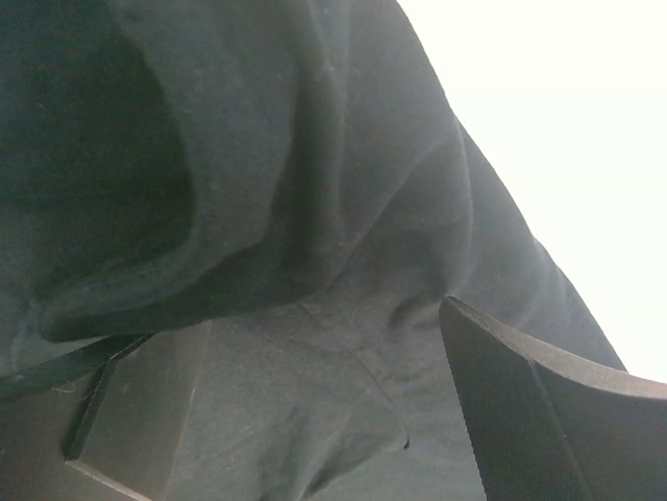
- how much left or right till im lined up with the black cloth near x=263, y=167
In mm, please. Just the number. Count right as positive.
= -14
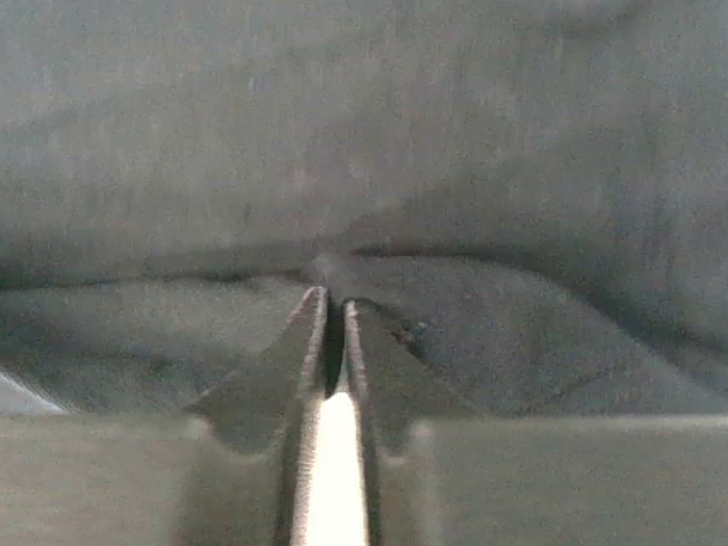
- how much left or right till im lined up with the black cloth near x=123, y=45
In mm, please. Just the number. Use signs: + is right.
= -59
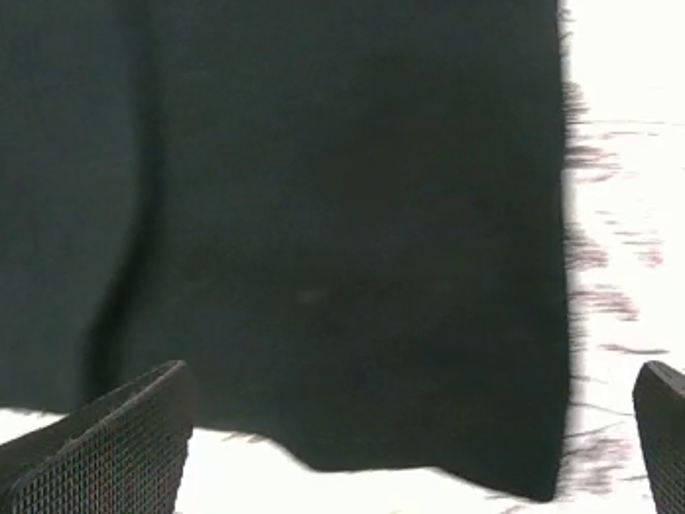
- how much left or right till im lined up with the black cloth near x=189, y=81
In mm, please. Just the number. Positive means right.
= -63
